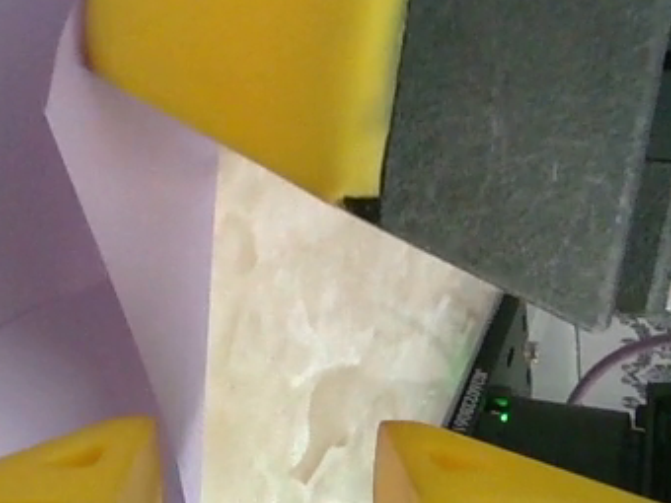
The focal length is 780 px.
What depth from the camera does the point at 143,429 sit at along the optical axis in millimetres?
88

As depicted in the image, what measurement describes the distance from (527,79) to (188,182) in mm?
94

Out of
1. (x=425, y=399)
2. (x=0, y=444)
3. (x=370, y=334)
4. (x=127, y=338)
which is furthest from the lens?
(x=425, y=399)

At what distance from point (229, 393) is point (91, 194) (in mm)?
66

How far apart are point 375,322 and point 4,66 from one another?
17.0 cm

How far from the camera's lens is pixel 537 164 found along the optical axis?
0.082 meters

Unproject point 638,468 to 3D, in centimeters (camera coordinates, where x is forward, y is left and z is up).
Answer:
(32.1, -11.6, -8.3)

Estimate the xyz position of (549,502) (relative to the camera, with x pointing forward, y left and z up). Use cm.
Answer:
(7.6, -2.0, -2.3)

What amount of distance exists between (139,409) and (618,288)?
0.093 metres

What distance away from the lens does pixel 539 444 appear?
339mm

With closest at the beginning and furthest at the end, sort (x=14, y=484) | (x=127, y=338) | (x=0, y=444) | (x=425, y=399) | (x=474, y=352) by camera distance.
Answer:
(x=14, y=484) < (x=0, y=444) < (x=127, y=338) < (x=425, y=399) < (x=474, y=352)

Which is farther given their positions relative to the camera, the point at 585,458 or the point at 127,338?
the point at 585,458

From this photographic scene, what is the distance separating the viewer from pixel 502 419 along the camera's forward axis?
1.165 feet

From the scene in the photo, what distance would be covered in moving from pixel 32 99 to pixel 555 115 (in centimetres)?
8.1

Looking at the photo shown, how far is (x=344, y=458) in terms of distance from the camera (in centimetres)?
24.2

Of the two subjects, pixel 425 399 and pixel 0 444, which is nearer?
pixel 0 444

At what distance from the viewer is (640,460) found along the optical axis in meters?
0.322

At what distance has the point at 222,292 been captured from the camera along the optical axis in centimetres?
17.4

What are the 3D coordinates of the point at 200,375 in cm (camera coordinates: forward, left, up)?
(16.8, 2.9, -2.6)

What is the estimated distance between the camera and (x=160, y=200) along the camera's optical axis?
0.494ft

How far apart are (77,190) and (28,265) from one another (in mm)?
16

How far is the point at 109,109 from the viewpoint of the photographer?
0.135 metres

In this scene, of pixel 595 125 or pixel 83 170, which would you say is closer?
pixel 595 125
